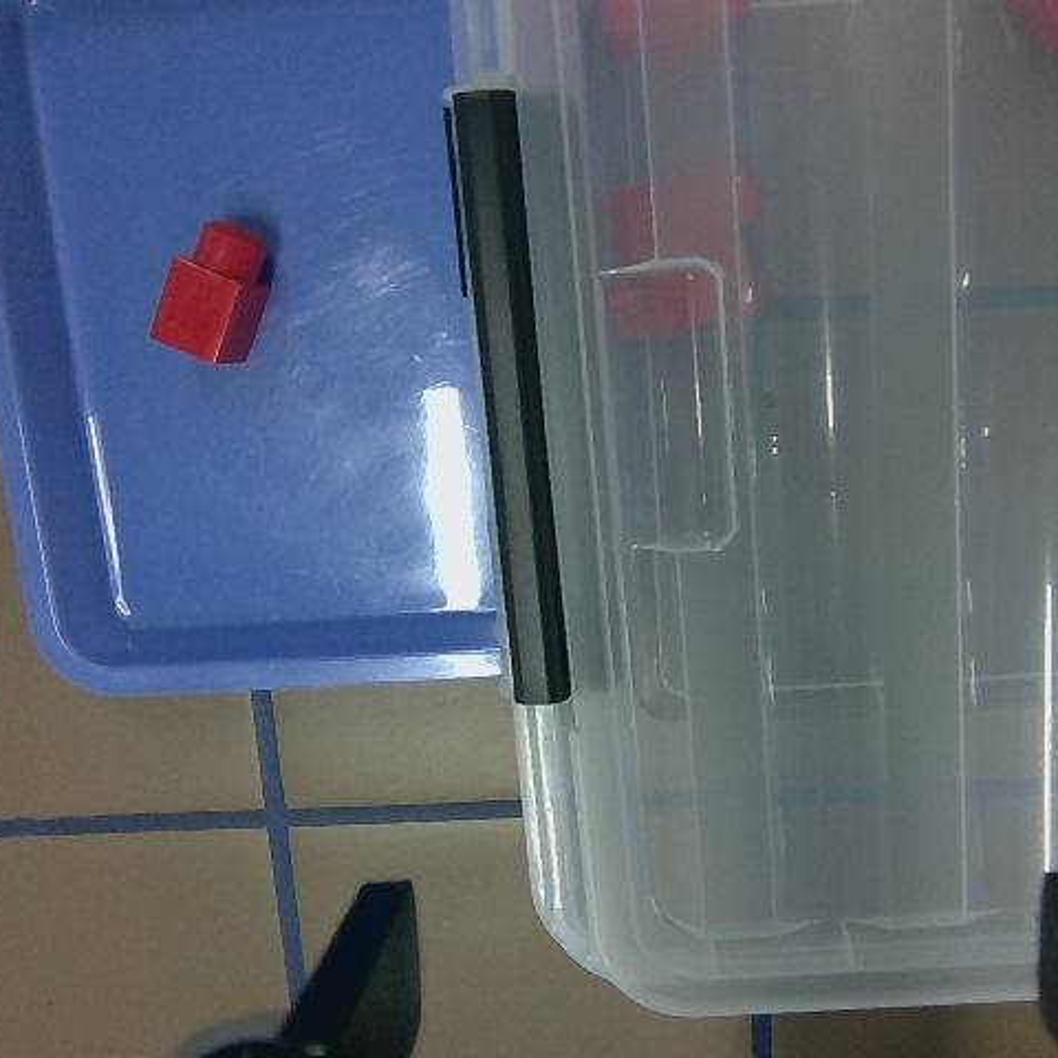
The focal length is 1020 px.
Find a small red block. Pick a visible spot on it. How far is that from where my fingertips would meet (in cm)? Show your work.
Where the fingertips would meet: at (721, 898), depth ≈ 16.0 cm
Small red block: at (212, 292), depth ≈ 43.7 cm
Ahead = object depth − fingertip depth = 43.7 − 16.0 = 27.7 cm
Right of the fingertips ≈ -19.8 cm
Down from the fingertips ≈ -15.9 cm
Total distance = √(ahead² + right² + down²) = √(27.7² + (-19.8)² + (-15.9)²) = 37.6 cm
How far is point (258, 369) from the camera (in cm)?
46.8
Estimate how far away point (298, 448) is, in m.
0.475
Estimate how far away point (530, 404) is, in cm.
28.5
